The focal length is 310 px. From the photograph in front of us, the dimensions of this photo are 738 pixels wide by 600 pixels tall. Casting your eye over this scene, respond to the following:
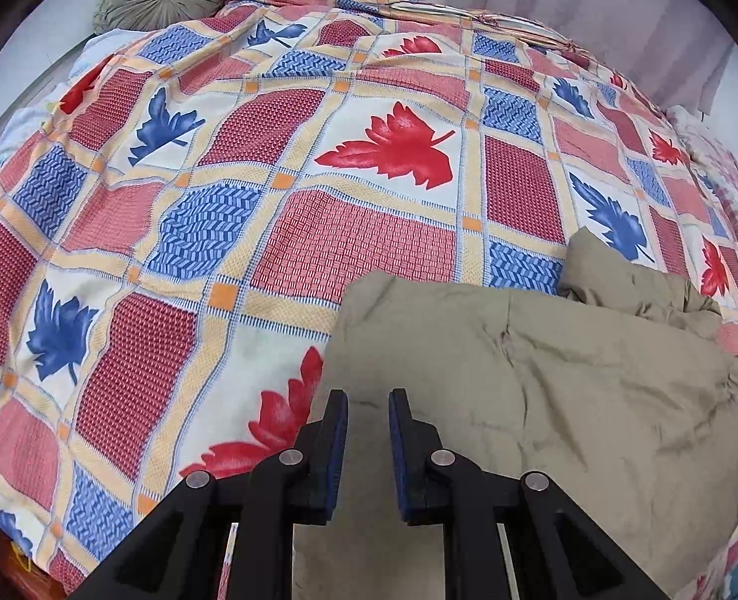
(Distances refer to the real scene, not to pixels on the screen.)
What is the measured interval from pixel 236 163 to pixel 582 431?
0.34m

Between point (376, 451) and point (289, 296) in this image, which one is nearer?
point (376, 451)

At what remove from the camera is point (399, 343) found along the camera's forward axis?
159 mm

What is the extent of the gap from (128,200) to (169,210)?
0.259 feet

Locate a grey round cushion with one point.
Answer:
[152,6]

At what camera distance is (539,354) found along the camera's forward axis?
152mm

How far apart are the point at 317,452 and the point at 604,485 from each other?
14.9cm

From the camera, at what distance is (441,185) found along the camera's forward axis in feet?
0.93

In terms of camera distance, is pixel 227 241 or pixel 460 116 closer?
pixel 227 241

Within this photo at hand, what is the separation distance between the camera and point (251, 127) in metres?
0.28

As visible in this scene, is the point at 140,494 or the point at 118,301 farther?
the point at 118,301

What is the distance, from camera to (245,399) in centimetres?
18.2

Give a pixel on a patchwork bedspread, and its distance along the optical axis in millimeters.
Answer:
(315, 239), 230 millimeters

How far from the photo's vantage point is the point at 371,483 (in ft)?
0.43

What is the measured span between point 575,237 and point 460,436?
0.21 m

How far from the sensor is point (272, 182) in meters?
0.25

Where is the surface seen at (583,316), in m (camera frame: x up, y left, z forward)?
(-0.008, -0.140, 0.165)

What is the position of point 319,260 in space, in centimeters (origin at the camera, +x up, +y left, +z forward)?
(2.9, 3.6, 22.2)

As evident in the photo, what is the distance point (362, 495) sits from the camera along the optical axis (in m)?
0.13
